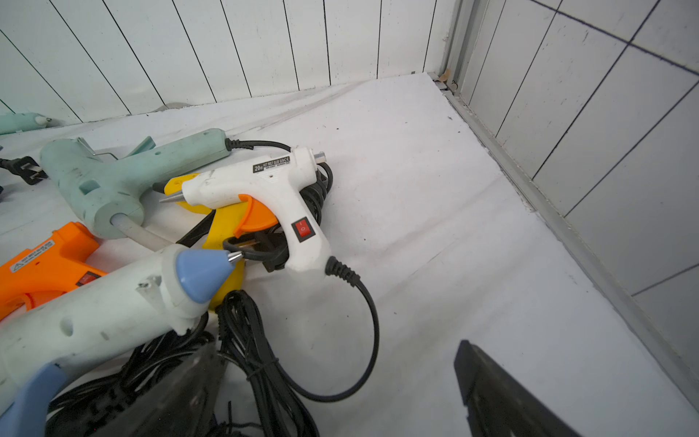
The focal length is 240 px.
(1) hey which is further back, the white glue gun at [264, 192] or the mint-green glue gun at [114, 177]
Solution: the mint-green glue gun
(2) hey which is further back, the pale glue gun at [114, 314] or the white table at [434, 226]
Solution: the white table
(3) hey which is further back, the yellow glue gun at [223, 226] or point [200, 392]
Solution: the yellow glue gun at [223, 226]
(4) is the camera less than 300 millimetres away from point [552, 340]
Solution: yes
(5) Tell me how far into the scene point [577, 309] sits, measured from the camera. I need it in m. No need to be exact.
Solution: 0.17 metres
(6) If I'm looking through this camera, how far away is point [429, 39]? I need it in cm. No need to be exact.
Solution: 34 centimetres
